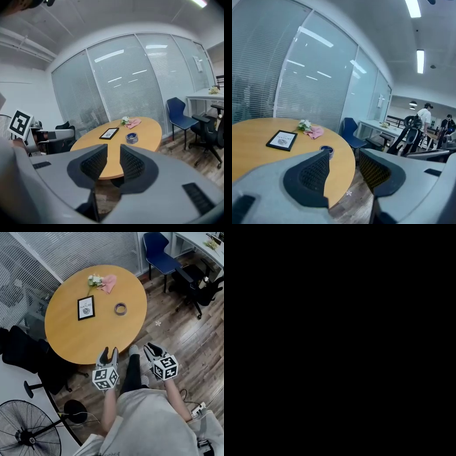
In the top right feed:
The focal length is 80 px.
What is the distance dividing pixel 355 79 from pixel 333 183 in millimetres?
1634

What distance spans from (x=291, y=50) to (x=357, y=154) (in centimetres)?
217.3

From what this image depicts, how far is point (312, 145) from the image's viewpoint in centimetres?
50.4

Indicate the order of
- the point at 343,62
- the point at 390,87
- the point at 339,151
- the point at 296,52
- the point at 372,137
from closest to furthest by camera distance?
the point at 339,151 < the point at 296,52 < the point at 343,62 < the point at 372,137 < the point at 390,87

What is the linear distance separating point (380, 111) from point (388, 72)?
1.604 metres

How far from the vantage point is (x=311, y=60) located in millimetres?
885

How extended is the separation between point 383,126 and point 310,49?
2015mm

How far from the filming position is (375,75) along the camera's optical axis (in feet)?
6.762

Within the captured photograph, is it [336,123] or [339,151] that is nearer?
[339,151]

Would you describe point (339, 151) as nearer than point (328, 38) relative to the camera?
Yes

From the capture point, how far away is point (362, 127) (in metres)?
2.079

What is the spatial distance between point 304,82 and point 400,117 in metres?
4.763

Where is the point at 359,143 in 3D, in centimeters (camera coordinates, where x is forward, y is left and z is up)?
(143.2, -28.9, -59.5)

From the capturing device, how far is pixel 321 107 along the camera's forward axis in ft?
3.853

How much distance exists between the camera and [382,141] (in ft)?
9.039

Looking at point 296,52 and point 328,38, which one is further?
point 328,38

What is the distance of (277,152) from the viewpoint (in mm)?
318

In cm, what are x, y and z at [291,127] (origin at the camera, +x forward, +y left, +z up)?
(65.6, 49.8, -15.0)

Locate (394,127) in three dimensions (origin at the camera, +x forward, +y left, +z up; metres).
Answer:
(1.897, -1.372, -0.436)

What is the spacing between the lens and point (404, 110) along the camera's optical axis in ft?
12.336

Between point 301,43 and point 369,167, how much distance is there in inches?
49.66

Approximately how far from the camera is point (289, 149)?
36.8cm

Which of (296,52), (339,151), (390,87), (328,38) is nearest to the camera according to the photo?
(339,151)
